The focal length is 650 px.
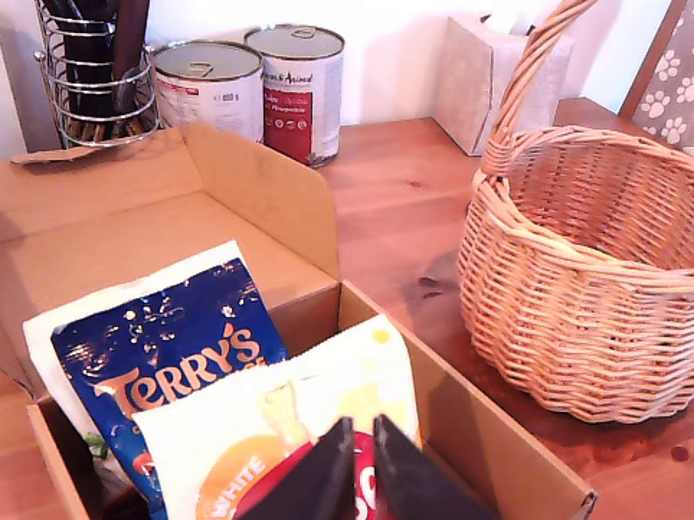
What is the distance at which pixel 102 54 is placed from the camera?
1.773ft

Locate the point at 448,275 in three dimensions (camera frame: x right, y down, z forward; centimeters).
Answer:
(8.7, 1.4, 55.8)

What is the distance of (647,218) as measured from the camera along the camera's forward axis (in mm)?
516

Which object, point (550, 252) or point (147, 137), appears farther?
point (147, 137)

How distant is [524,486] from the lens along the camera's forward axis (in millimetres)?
333

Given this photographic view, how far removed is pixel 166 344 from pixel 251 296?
2.22 inches

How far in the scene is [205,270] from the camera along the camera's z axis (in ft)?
1.18

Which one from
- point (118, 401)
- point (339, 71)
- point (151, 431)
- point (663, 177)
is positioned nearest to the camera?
point (151, 431)

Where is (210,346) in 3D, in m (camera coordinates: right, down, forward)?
(-0.072, 0.046, 0.343)

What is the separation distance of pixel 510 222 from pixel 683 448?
0.603 ft

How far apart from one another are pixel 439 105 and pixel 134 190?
417 millimetres

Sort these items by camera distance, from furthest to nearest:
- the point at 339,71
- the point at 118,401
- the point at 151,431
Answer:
the point at 339,71, the point at 118,401, the point at 151,431

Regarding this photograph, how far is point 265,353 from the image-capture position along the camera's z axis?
1.170 feet

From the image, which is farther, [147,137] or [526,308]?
[147,137]

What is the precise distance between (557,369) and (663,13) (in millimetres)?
704

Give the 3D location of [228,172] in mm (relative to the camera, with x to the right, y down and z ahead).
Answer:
(-94, -69, 516)

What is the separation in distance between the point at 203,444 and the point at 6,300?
0.869 ft

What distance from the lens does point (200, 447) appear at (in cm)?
24.1

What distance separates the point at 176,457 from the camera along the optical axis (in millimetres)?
237

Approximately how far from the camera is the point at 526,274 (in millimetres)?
382

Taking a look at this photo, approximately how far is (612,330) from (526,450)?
8.9 centimetres

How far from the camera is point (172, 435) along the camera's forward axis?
9.34 inches

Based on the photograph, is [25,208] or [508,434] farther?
[25,208]
